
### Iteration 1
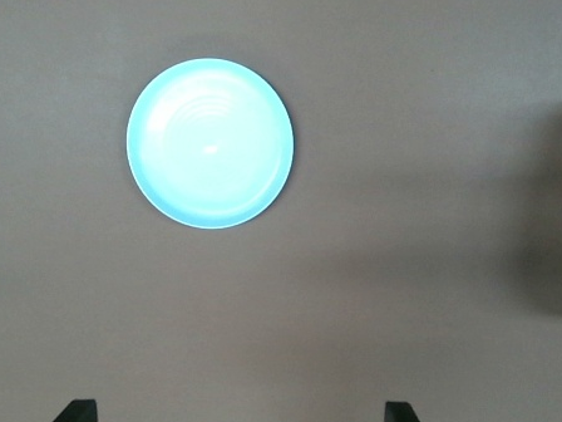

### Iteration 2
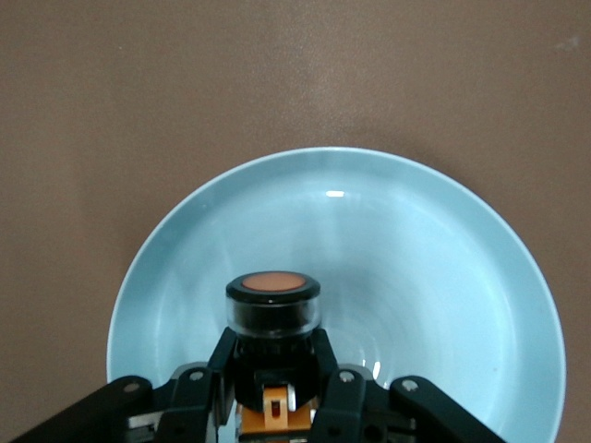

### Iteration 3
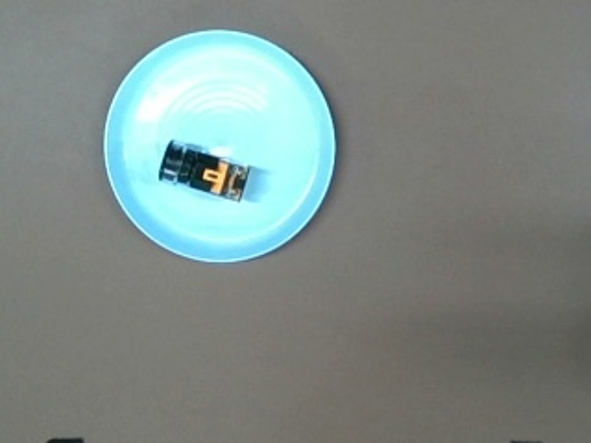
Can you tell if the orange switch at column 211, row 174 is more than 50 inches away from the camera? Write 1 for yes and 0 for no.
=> 0
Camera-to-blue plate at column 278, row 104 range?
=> 23.0 inches
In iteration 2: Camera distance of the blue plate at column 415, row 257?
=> 6.2 inches
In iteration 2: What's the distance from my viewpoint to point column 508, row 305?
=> 5.9 inches
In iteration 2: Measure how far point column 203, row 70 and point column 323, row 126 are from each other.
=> 2.3 inches
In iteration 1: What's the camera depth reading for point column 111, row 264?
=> 23.0 inches
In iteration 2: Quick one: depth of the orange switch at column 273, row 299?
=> 4.8 inches
